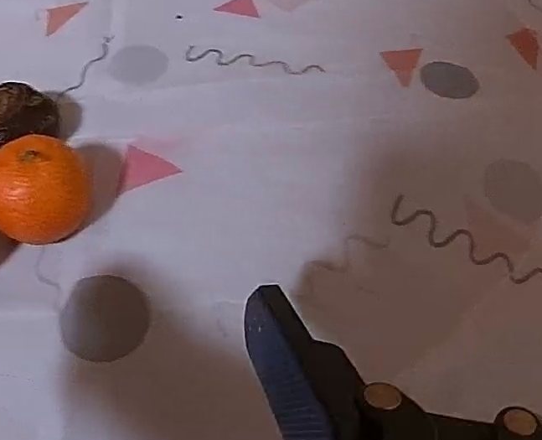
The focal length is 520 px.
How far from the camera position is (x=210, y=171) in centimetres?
19.9

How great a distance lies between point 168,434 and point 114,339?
3.6 cm

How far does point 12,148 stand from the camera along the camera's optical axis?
15.9 centimetres

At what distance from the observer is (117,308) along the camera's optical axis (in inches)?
6.39

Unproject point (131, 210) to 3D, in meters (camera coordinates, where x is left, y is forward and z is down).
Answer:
(0.051, 0.186, -0.003)

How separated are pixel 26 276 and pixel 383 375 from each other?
4.89 inches

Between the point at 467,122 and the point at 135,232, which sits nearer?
the point at 135,232

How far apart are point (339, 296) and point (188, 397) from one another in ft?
0.191

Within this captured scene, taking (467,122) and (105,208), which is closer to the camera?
(105,208)

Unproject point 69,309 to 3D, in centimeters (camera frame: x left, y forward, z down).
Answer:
(6.5, 16.0, 3.1)

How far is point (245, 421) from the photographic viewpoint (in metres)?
0.143

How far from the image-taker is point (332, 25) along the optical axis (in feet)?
0.849

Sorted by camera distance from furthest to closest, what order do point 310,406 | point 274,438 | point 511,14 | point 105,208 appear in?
1. point 511,14
2. point 105,208
3. point 274,438
4. point 310,406

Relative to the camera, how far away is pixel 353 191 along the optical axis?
0.643 feet

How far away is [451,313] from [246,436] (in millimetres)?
77

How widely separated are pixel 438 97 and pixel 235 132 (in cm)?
9.8

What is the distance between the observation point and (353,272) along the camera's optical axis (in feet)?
0.577

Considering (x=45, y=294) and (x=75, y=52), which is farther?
(x=75, y=52)

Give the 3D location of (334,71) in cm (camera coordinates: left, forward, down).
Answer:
(-3.2, 23.6, -6.7)

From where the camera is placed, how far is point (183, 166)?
0.654 feet

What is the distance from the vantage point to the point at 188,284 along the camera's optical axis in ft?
0.557

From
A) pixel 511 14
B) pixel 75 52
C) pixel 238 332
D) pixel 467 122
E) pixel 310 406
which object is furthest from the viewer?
pixel 511 14
